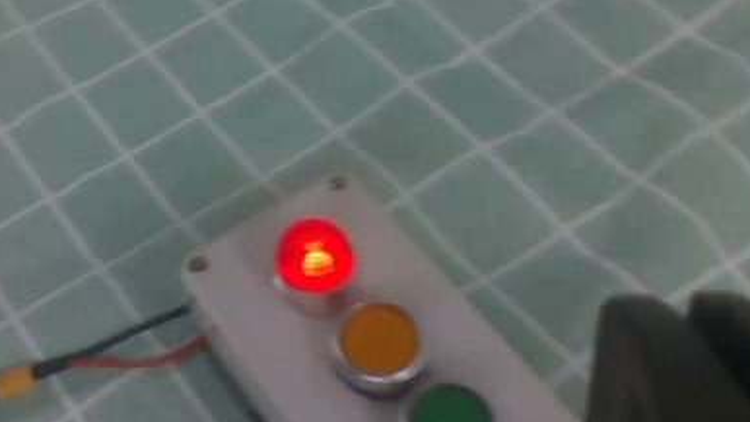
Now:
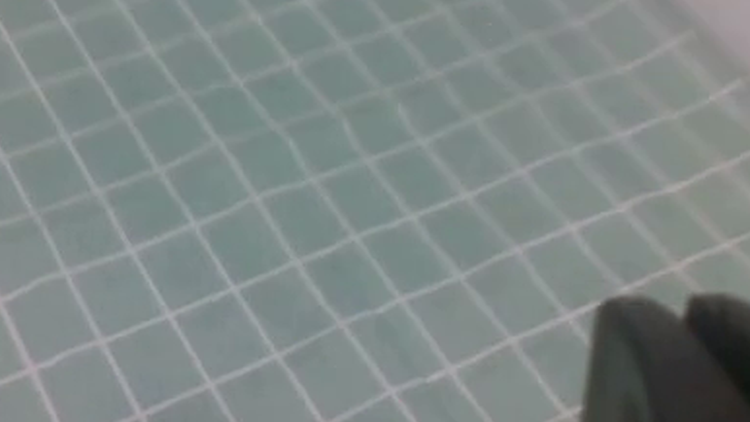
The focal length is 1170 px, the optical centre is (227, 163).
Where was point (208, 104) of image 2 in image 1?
out of view
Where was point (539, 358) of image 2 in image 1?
[577, 19]
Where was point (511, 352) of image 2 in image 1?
[544, 19]
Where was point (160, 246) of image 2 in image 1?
out of view
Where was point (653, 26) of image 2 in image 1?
out of view
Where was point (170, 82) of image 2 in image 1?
out of view
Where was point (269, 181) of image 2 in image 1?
out of view
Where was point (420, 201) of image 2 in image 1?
out of view
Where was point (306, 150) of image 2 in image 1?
out of view
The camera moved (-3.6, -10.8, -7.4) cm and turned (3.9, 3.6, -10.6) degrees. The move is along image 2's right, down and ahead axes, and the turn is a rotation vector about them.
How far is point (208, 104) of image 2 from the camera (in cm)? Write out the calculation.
In image 1: out of view, so can't triangulate
Depth by eye ≈ 74.9 cm
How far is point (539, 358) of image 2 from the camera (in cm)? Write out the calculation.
In image 1: (577, 19)
Lens distortion: small
Without the rotation = (577, 19) rotated by (-3.9, -3.6, 10.6) degrees = (510, 159)
Parallax in y = 159 − 358 = -199 px
Pixels from centre = 159 − 163 = -4 px
Depth = (focal length × move down − pixels from centre × move ahead) / parallax = (1170 × (-10.8) − (-4) × (-7.4)) / (-199) = (-12636 − 29.6) / (-199) = -12665.6 / (-199) = 63.6 cm
